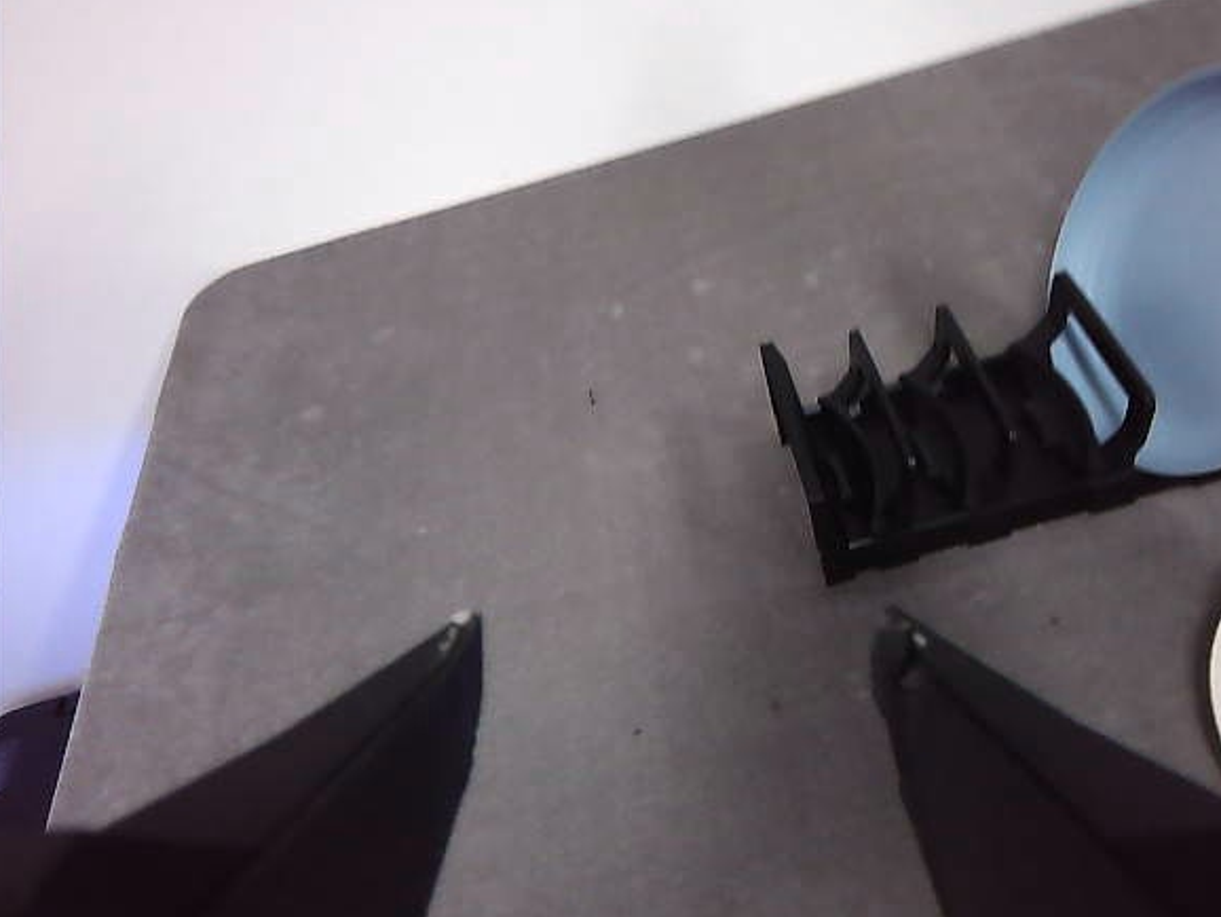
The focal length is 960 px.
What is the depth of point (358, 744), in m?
0.09
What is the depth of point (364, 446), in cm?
68.0
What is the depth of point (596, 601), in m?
0.56
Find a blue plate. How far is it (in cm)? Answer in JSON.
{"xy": [1203, 220], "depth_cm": 49.6}
